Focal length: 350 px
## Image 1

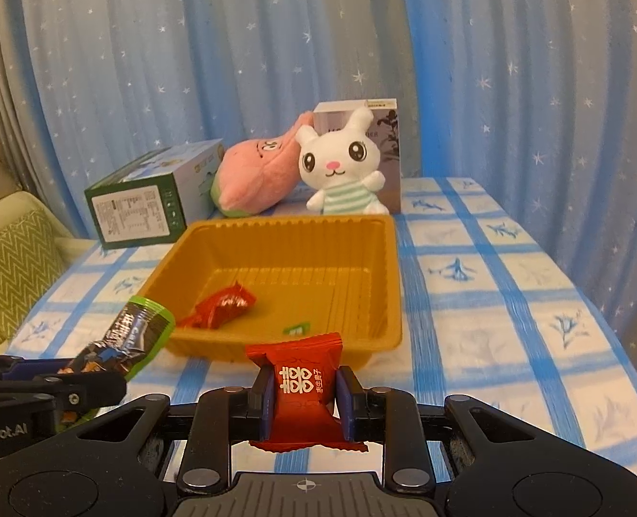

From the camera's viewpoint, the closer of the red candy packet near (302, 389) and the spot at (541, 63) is the red candy packet near (302, 389).
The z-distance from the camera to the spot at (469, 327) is 35.4 cm.
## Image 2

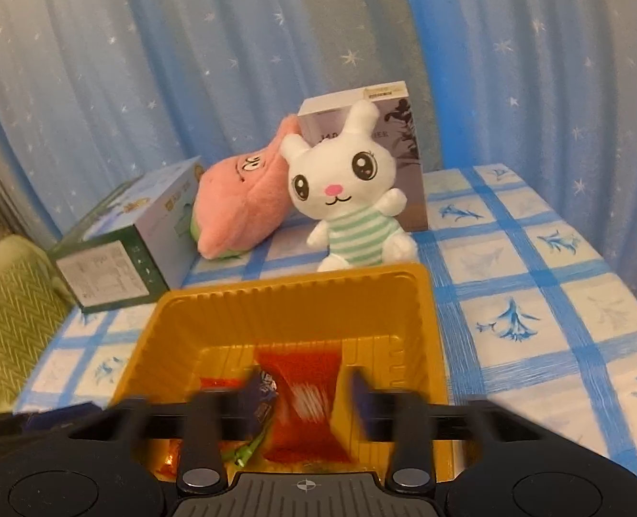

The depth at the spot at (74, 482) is 4.3 cm.
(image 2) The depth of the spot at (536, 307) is 30.9 cm.
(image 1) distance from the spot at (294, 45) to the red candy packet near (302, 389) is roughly 81.8 cm
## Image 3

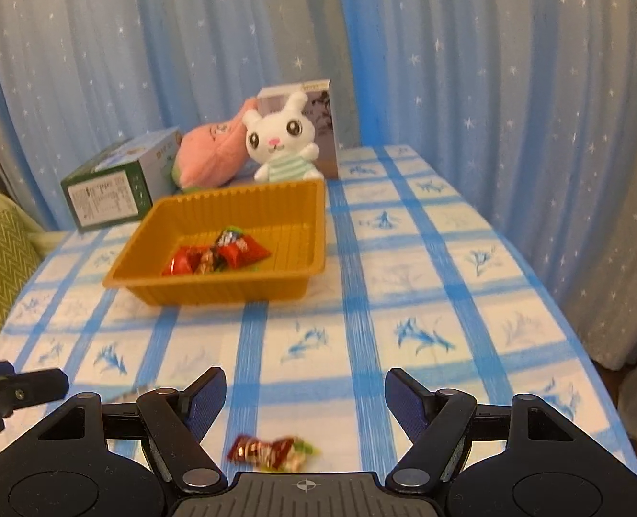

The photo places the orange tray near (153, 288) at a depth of 39.9 cm.
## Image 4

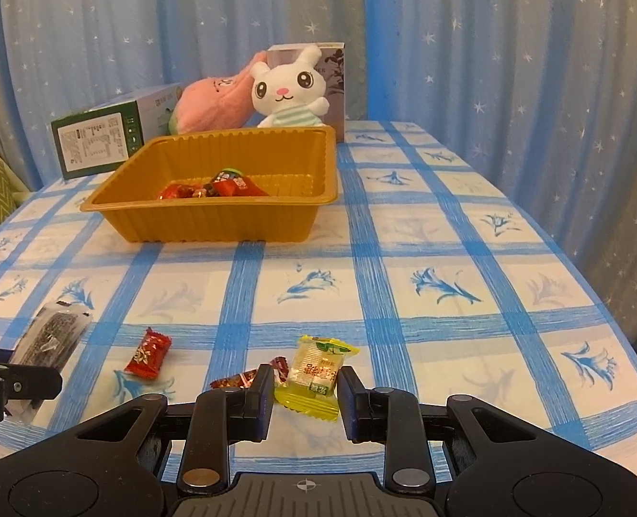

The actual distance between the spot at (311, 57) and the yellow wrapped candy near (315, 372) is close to 54.9 cm.
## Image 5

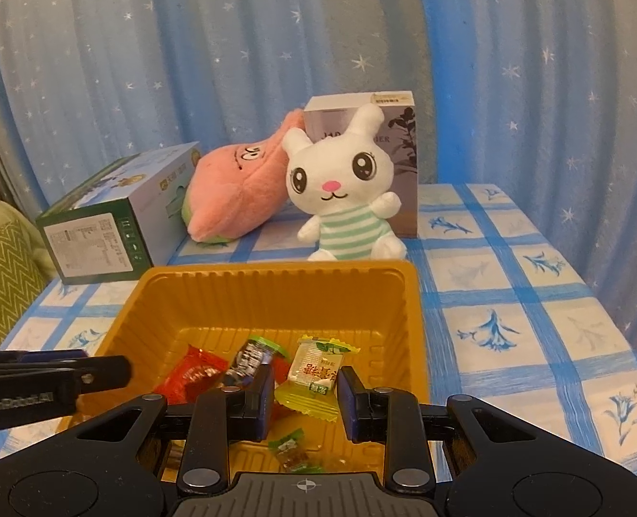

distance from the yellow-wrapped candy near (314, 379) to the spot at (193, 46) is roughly 75.9 cm
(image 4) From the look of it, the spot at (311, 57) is 53.4 cm from the camera.
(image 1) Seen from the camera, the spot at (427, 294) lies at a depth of 40.8 cm.
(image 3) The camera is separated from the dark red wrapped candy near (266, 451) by 24.8 cm.
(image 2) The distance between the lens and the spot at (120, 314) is 48.3 cm.
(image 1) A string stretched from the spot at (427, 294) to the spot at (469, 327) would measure 7.0 cm.
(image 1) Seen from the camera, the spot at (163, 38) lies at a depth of 73.4 cm.
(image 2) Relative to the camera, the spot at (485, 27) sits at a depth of 46.1 cm.
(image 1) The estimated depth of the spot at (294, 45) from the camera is 73.1 cm.
